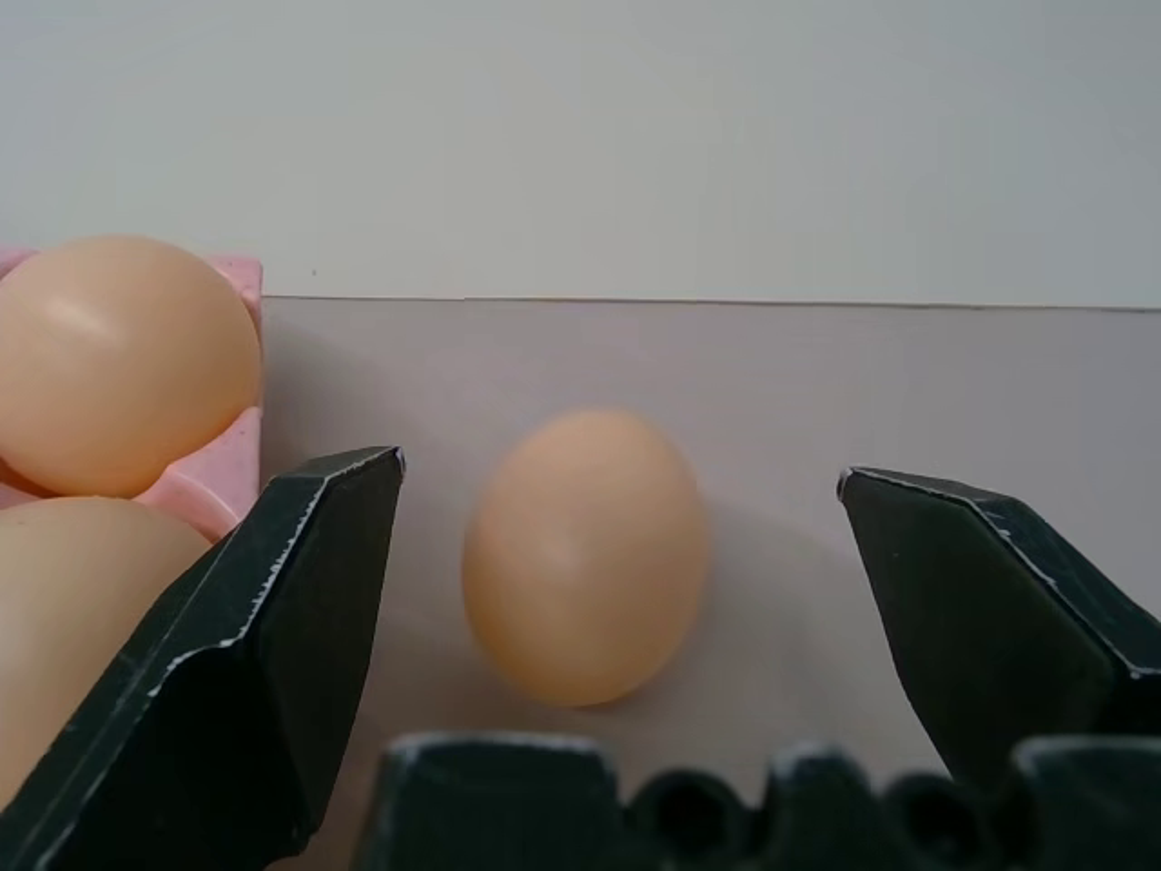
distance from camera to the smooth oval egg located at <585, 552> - 9.8cm
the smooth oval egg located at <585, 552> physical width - 3.9cm
